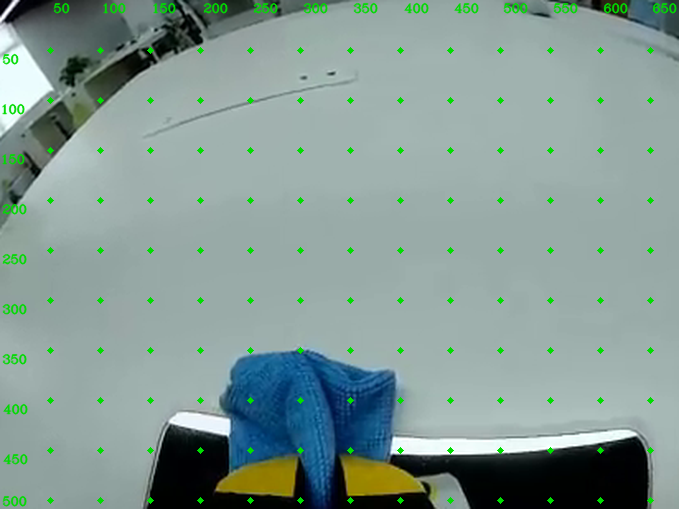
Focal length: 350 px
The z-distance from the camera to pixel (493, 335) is 147 mm.
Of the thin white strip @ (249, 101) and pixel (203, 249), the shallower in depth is pixel (203, 249).
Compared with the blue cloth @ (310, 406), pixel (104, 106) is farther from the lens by 605 mm.
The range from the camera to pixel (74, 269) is 261 mm.
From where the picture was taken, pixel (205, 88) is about 468 mm away.
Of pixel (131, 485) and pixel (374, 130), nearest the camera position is pixel (131, 485).
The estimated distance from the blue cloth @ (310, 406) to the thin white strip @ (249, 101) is 368 mm.
